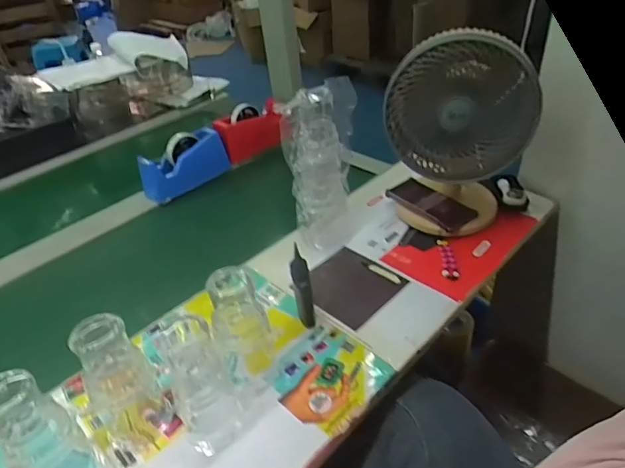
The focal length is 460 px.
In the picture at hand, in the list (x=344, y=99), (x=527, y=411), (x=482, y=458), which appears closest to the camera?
(x=482, y=458)

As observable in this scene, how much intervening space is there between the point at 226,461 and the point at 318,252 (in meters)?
0.370

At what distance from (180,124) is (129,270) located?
2.333ft

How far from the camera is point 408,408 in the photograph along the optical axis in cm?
62.4

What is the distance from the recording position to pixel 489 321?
118.6cm

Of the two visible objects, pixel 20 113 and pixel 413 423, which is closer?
pixel 413 423

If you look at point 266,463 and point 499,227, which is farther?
point 499,227

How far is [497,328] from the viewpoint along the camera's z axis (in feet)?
3.860

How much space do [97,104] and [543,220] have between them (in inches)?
45.14

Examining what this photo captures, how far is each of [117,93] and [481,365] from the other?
4.087ft

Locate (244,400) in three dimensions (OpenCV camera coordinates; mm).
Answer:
(-90, 221, 611)

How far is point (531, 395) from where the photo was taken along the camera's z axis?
42.92 inches

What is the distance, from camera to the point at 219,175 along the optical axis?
3.424 feet

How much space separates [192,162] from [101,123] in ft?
1.593

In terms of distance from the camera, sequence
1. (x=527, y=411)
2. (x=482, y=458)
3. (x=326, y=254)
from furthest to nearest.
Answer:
(x=527, y=411) > (x=326, y=254) > (x=482, y=458)

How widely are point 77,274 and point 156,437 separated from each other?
1.580 ft

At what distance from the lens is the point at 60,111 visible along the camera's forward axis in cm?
122.8

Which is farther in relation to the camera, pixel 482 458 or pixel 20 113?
pixel 20 113

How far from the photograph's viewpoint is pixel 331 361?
2.110 feet

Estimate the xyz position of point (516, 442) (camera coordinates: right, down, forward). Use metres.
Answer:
(0.507, 0.518, 1.145)

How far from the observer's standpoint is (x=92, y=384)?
50.3 centimetres

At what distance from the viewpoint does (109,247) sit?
0.936 metres

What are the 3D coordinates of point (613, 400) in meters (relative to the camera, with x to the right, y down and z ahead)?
(0.627, 0.346, 0.961)
